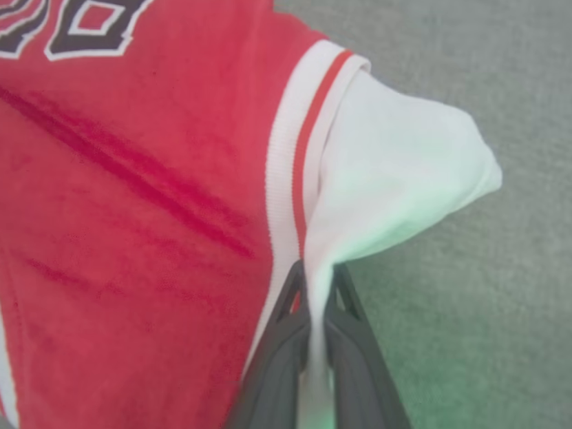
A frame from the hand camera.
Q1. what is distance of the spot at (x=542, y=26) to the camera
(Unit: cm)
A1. around 16.9 centimetres

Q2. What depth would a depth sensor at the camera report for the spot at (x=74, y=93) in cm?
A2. around 14.1 centimetres

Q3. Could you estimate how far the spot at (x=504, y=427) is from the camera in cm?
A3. around 11.8 centimetres

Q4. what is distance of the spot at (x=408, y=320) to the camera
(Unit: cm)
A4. around 13.1 centimetres

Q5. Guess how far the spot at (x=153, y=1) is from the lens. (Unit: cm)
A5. around 14.9 centimetres

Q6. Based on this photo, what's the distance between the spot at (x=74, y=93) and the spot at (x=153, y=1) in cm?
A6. around 5.2 centimetres

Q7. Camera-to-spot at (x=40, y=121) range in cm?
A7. around 14.4 centimetres

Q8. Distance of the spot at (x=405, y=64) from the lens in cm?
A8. around 16.5 centimetres

